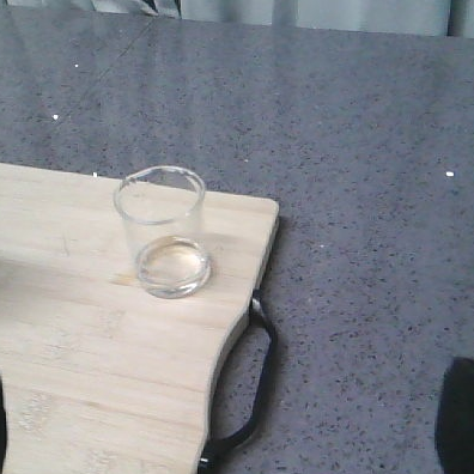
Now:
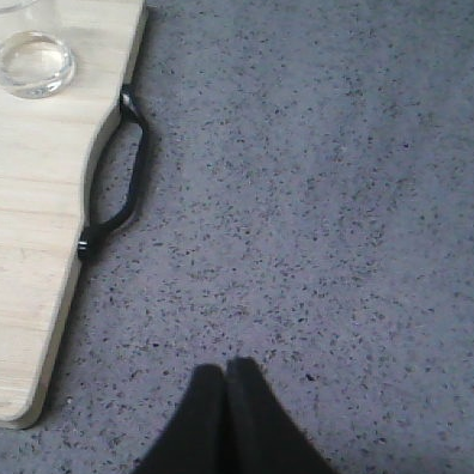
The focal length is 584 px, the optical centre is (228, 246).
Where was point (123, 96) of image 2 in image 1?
[254, 301]
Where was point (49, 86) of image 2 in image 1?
[184, 288]
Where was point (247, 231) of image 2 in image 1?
[381, 464]
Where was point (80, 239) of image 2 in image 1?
[202, 456]
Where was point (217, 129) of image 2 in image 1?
[346, 342]
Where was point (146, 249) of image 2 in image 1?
[268, 473]
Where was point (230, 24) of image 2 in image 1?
[359, 236]
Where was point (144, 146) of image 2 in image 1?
[271, 355]
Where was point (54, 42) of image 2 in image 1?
[193, 246]
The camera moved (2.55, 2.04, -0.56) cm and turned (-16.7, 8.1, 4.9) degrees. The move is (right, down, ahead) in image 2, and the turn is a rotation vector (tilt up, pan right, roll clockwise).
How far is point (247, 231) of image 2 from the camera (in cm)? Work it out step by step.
Match in image 1: (381, 464)
Lens distortion: small
With the camera's turn undone = (381, 464) rotated by (16.7, -8.1, -4.9) degrees = (298, 272)
Parallax in x = 298 − 247 = 51 px
Pixels from centre = 298 − 228 = 70 px
Depth = (focal length × move right − pixels from centre × move ahead) / parallax = (584 × 2.55 − 70 × (-0.56)) / 51 = (1489.2 − (-39.2)) / 51 = 1528.4 / 51 = 30.0 cm
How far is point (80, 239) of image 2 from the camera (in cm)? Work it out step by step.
Match in image 1: (202, 456)
Lens distortion: small
With the camera's turn undone = (202, 456) rotated by (16.7, -8.1, -4.9) degrees = (132, 284)
Parallax in x = 132 − 80 = 52 px
Pixels from centre = 132 − 228 = -96 px
Depth = (focal length × move right − pixels from centre × move ahead) / parallax = (584 × 2.55 − (-96) × (-0.56)) / 52 = (1489.2 − 53.76) / 52 = 1435.44 / 52 = 27.6 cm
